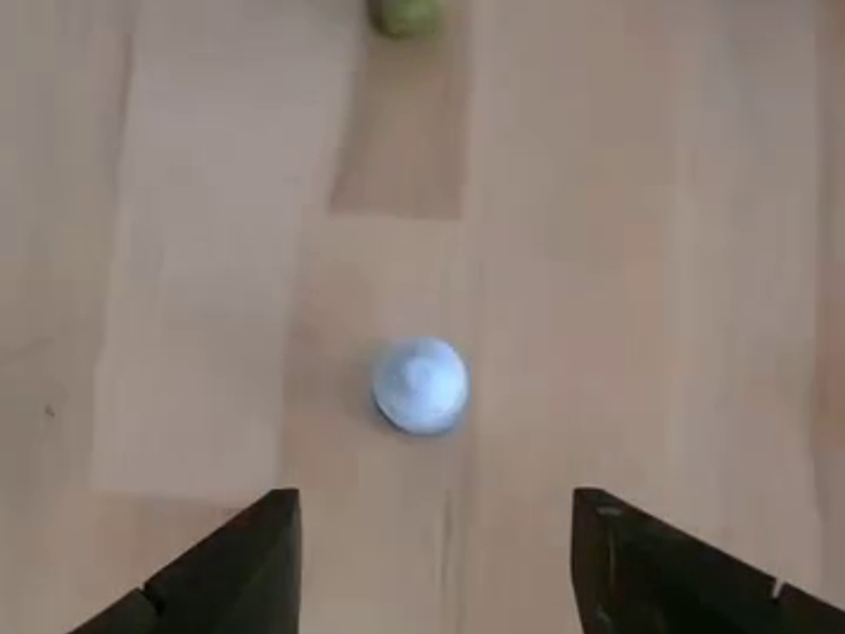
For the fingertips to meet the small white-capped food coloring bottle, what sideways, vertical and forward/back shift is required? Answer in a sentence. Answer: Shift 0.1 cm to the left, 0.5 cm up and 4.0 cm forward.
